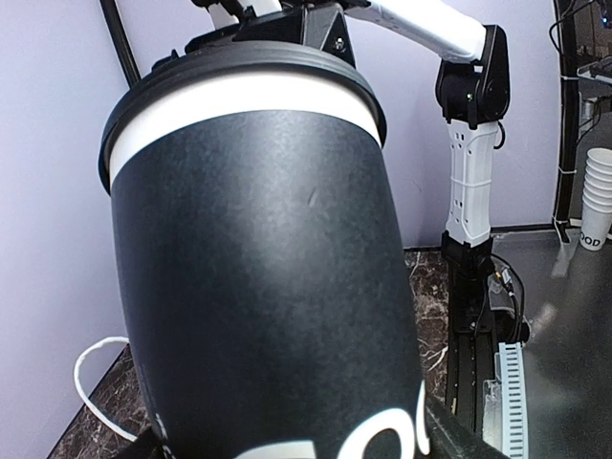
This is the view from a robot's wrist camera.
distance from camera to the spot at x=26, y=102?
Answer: The depth is 50.2 cm.
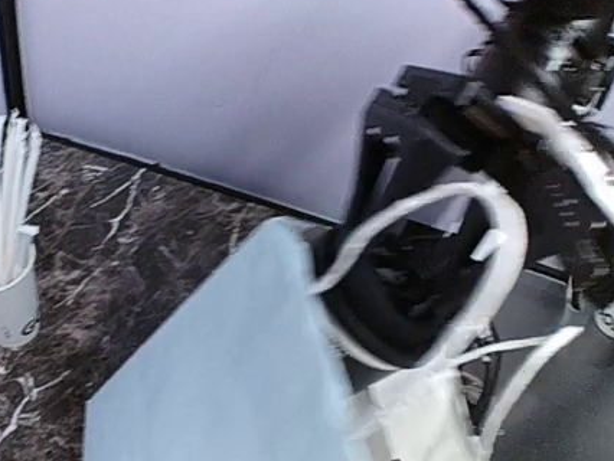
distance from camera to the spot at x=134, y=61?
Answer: The depth is 70.8 cm.
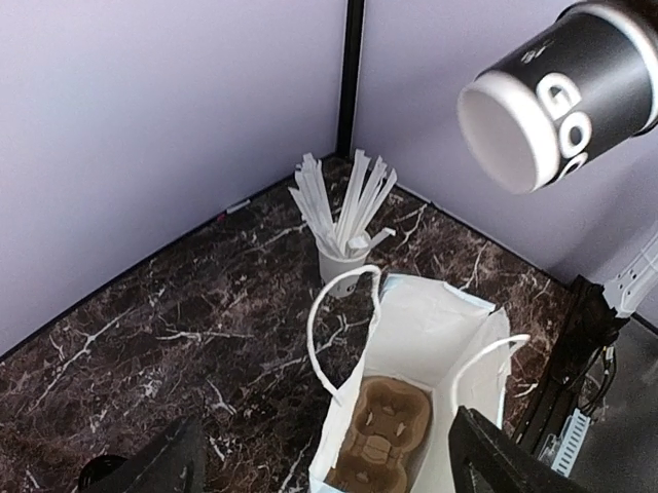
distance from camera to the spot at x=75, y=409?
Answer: The depth is 42.8 cm.
